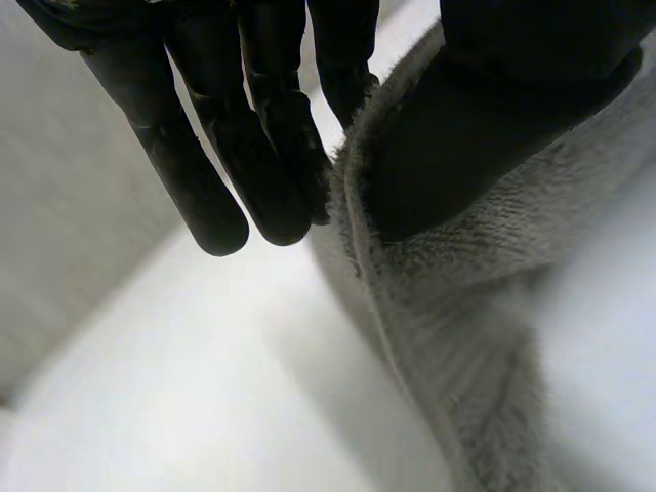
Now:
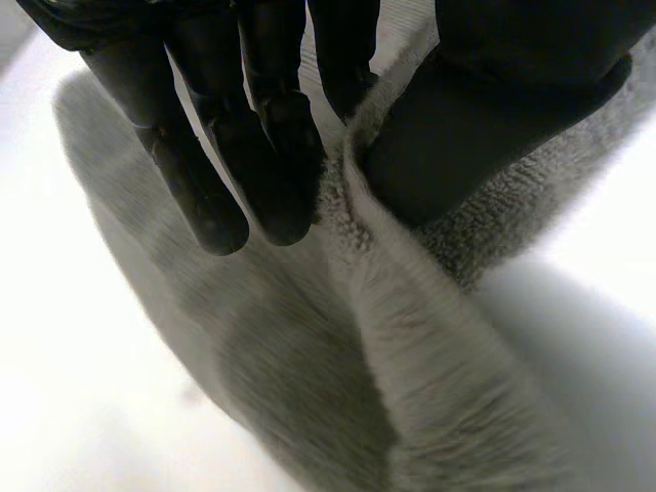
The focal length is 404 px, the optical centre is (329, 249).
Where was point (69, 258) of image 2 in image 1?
[184, 443]
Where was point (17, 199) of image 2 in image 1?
[150, 362]
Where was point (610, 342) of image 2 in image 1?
out of view
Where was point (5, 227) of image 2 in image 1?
[134, 389]
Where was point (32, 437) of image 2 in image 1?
out of view
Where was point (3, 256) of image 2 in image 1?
[126, 421]
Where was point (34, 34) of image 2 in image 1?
hidden
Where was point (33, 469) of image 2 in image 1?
out of view
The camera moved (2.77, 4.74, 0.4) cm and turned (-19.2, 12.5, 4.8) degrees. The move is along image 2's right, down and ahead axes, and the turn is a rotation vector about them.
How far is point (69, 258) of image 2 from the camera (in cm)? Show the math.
In image 1: (184, 443)
Lens distortion: small
With the camera's turn undone = (184, 443) rotated by (19.2, -12.5, -4.8) degrees = (108, 320)
Parallax in y = 320 − 258 = 62 px
Pixels from centre = 320 − 249 = 71 px
Depth = (focal length × move down − pixels from centre × move ahead) ÷ parallax = (404 × 4.74 − 71 × 0.4) ÷ 62 = (1914.96 − 28.4) ÷ 62 = 1886.56 ÷ 62 = 30.4 cm
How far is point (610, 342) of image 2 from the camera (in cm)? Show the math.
In image 1: out of view, so can't triangulate
Depth by eye ≈ 16.6 cm
